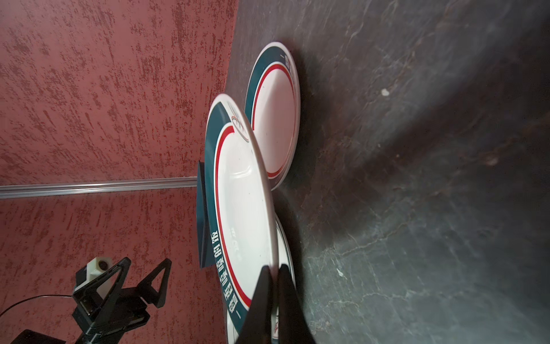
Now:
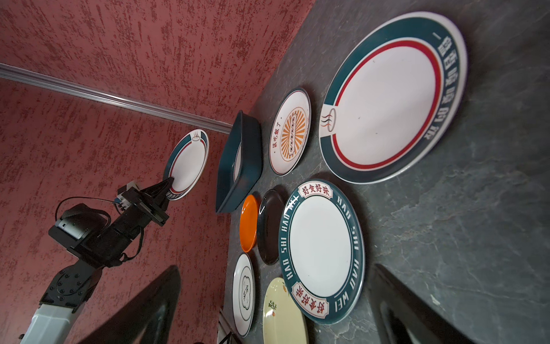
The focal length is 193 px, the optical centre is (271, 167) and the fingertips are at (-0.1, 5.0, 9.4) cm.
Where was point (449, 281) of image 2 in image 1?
[341, 249]
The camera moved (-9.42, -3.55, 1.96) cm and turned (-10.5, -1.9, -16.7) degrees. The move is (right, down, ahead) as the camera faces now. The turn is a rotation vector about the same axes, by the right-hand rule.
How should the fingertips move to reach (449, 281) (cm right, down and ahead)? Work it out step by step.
Same point in image 1: (341, 249)
Lens distortion: small
Without the rotation = (341, 249) rotated by (10.5, 1.9, 16.7) degrees = (323, 227)
Shift in x = 323 - 449 = -126 px
Pixels from centre = 323 - 271 = 52 px
Depth = (focal length · move right - pixels from centre · move ahead) / shift = (193 · (-9.42) - 52 · 1.96) / (-126) = (-1818.06 - 101.92) / (-126) = -1919.98 / (-126) = 15.2 cm
Right of the camera ≈ 14.0 cm
Down from the camera ≈ 8.4 cm
Offset = (right, down, depth) - fingertips = (14.0, 8.4, 15.2) - (-0.1, 5.0, 9.4) = (14.1, 3.4, 5.8) cm
Would closing now pinch that exact spot? no
